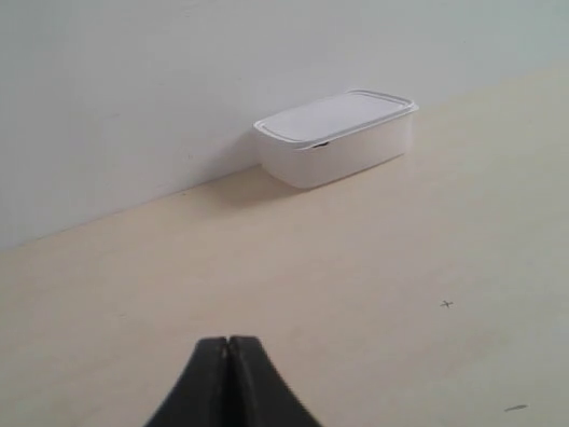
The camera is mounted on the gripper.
How long is the container in actual size (metres)? No need to be exact. Number only. 0.19
